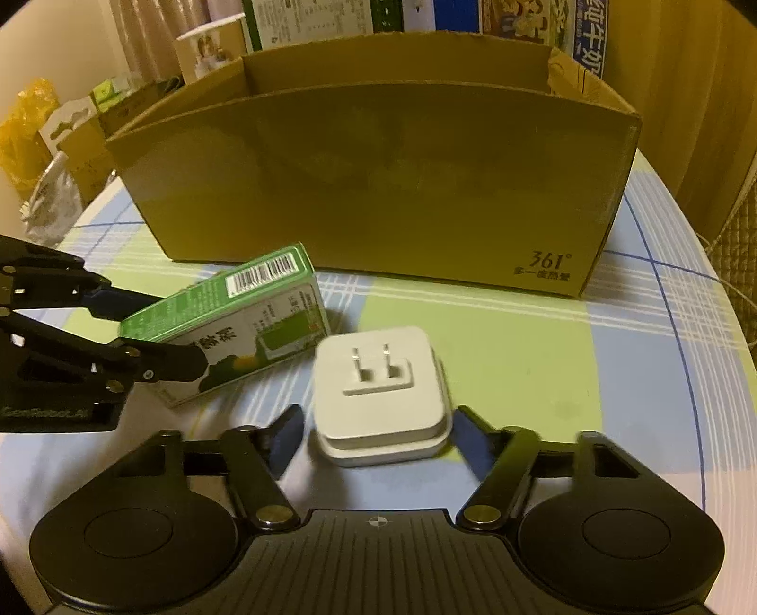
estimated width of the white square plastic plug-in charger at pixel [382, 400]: 6 centimetres
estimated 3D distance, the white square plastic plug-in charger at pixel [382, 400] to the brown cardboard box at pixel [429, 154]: 12 centimetres
